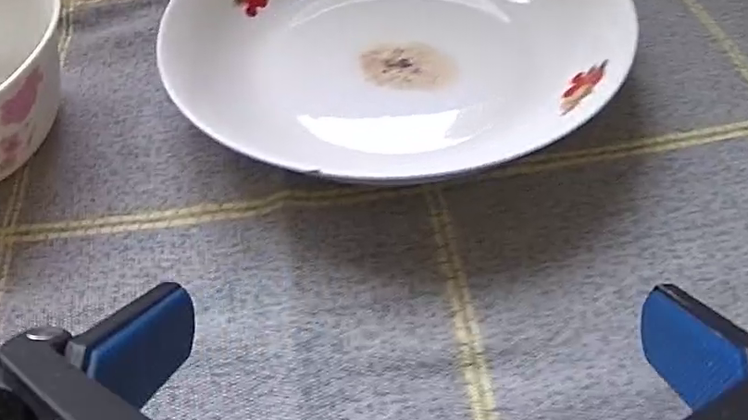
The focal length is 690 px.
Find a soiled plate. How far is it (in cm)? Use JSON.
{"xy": [398, 37], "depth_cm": 28.9}
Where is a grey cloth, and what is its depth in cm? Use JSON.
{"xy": [455, 329], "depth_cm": 19.7}
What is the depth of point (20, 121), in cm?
23.0
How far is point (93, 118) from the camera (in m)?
0.264
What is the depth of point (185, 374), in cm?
18.5
